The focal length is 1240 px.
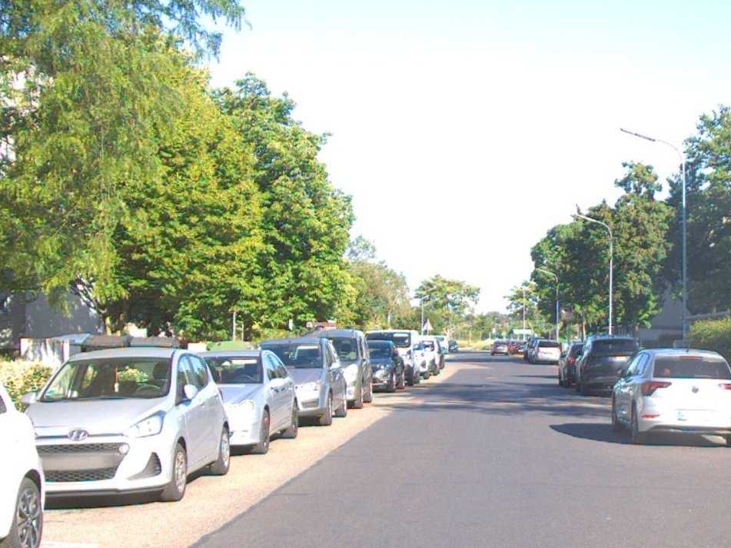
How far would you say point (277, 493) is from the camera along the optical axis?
12.9m

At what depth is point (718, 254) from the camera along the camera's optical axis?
75196 mm

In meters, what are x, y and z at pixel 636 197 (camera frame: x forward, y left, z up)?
(78.59, -17.38, 4.73)

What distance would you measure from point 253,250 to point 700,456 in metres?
27.7

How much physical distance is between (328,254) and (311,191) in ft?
8.14

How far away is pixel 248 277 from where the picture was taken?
50034 mm

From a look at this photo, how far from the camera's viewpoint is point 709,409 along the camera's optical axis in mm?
18070

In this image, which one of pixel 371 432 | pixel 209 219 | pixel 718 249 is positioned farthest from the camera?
pixel 718 249

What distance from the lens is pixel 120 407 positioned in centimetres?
1256

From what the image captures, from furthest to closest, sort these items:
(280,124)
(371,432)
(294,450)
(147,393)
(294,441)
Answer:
(280,124) > (371,432) > (294,441) > (294,450) > (147,393)

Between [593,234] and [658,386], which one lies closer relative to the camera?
[658,386]

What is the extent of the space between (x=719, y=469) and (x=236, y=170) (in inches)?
1156

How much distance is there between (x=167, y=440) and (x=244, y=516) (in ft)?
4.82

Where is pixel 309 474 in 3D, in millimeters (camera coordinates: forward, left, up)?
(14670, 659, -2248)

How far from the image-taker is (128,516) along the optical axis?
11830 millimetres

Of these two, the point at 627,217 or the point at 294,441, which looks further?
the point at 627,217

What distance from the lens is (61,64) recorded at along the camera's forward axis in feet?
64.5

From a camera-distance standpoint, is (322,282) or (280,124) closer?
(322,282)

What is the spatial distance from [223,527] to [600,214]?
228ft

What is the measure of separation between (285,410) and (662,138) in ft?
98.5

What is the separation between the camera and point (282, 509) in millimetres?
11662

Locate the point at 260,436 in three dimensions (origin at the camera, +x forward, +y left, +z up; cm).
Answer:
(1738, 143, -214)

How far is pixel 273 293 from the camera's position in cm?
4938
